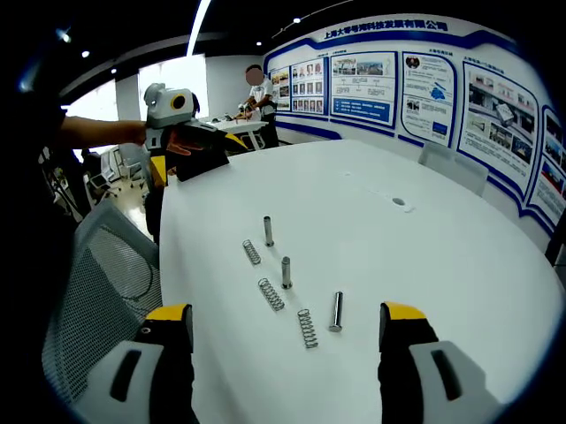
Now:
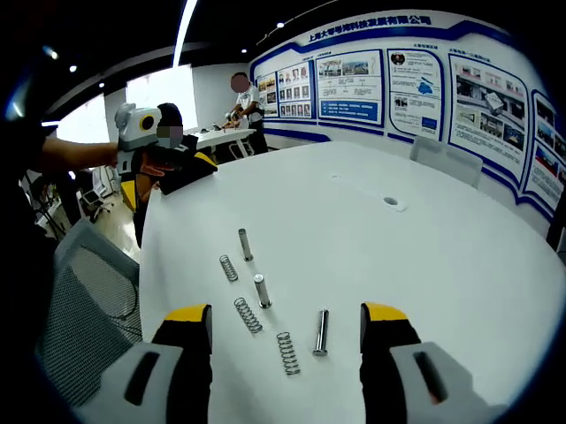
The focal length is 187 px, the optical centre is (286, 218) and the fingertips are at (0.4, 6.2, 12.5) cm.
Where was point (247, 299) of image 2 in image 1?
[270, 279]
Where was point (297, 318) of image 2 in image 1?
[315, 298]
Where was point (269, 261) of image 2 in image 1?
[289, 248]
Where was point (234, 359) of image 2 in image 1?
[258, 334]
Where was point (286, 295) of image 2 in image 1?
[306, 278]
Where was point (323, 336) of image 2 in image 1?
[338, 314]
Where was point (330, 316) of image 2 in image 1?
[344, 297]
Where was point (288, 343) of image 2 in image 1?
[308, 319]
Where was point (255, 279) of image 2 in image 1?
[282, 261]
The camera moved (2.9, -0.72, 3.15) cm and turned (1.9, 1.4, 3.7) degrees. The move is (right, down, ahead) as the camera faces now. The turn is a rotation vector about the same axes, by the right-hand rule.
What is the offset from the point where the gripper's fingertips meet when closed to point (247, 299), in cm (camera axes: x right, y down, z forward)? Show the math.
Same point in image 1: (270, 279)
Lens distortion: too large to triangulate
Depth by eye ~ 24.0 cm
Right of the camera ~ -5.5 cm
Down from the camera ~ 11.3 cm
Offset = (right, down, depth) - fingertips = (-5.5, 11.3, 24.0) - (0.4, 6.2, 12.5) = (-5.9, 5.1, 11.5) cm
If I closed now, would that point be between the fingertips? no
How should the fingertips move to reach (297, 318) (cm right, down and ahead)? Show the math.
Same point in image 1: (315, 298)
Lens distortion: too large to triangulate
Depth by eye ~ 21.1 cm
Right of the camera ~ 1.4 cm
Down from the camera ~ 12.6 cm
Offset = (right, down, depth) - fingertips = (1.4, 12.6, 21.1) - (0.4, 6.2, 12.5) = (1.0, 6.4, 8.6) cm
If I closed now, would that point be between the fingertips? no
